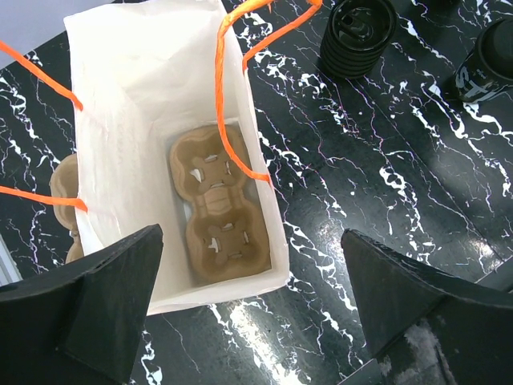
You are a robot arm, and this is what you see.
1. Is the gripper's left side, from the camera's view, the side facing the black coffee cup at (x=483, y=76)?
no
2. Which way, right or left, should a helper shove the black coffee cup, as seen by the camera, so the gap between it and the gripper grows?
right
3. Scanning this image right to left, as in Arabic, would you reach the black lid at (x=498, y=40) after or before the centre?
before
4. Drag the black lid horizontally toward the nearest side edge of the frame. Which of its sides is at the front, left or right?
right
